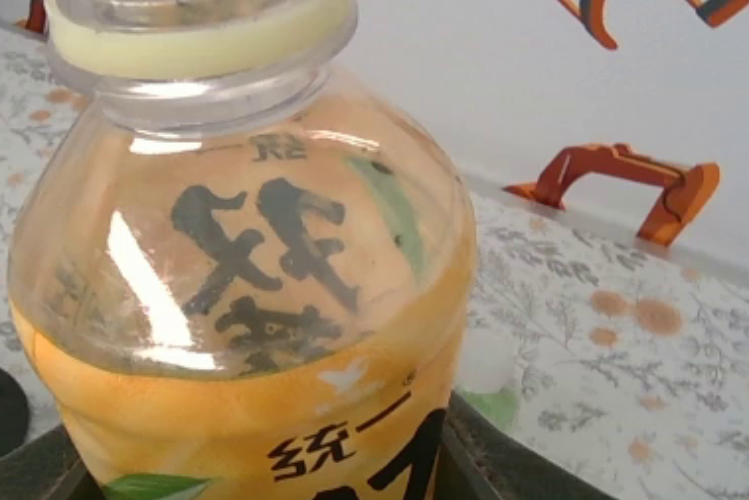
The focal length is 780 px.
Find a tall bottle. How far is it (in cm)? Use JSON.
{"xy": [242, 246], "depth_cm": 7.8}
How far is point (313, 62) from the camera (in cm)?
8.0
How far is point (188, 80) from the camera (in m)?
0.076
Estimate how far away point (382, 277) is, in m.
0.081
